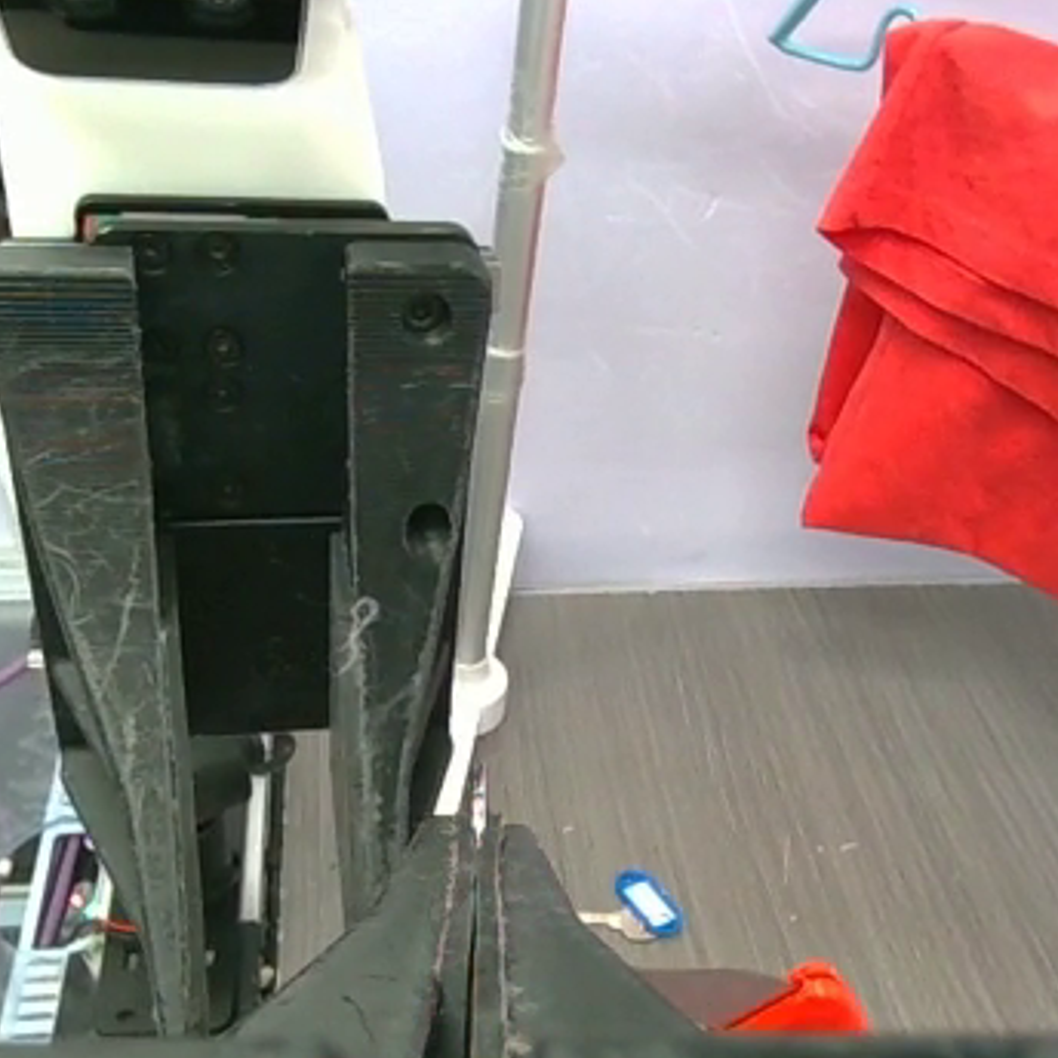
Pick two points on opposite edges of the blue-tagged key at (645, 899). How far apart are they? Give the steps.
True span ≈ 4.7 cm
Endpoints: (620, 874), (679, 932)
Apparent span = sqrt((679 - 620)^2 + (932 - 874)^2) = 83 px
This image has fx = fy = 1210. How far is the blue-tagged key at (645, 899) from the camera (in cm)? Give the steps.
Depth = focal length * true span / apparent span = 1210 * 4.7 / 83 = 68.5 cm
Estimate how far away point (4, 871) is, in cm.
67.6
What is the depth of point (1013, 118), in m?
0.543
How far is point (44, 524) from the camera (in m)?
0.177
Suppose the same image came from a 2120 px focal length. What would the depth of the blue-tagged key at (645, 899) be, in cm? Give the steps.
Depth = focal length * true span / apparent span = 2120 * 4.7 / 83 = 120.0 cm
